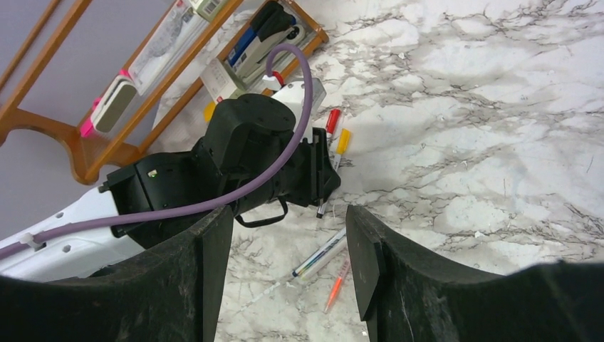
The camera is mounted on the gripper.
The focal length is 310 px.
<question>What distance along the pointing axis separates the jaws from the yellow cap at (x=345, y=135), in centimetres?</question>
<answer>I'd say 27 centimetres.</answer>
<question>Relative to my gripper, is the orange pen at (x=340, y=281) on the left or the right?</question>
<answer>Right for the orange pen at (x=340, y=281).</answer>
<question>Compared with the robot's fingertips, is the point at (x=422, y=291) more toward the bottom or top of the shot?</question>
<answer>The point at (x=422, y=291) is nearer the bottom of the shot than the robot's fingertips.</answer>
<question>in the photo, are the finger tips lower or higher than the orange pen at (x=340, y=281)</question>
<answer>The finger tips are higher in the photo.</answer>
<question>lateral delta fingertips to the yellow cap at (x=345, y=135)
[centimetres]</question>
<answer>Estimate: 7 centimetres right.</answer>
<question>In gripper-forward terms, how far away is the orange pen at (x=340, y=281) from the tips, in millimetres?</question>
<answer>Around 79 millimetres forward.</answer>
